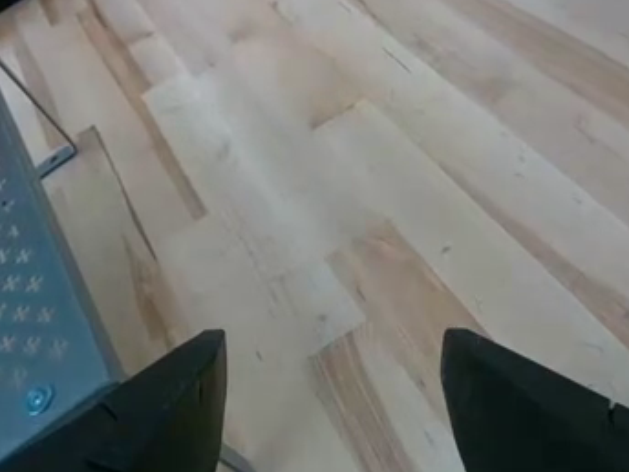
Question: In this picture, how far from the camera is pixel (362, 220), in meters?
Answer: Looks like 0.347 meters.

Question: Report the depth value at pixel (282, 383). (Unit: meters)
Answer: Close to 0.304 meters.

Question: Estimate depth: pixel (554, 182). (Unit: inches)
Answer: Looks like 12.9 inches.

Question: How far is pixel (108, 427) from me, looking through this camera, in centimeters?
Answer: Depth: 6.6 centimeters.

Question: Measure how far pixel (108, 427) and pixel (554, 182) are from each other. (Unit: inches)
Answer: ~12.1 inches

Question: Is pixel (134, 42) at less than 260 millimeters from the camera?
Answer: nope

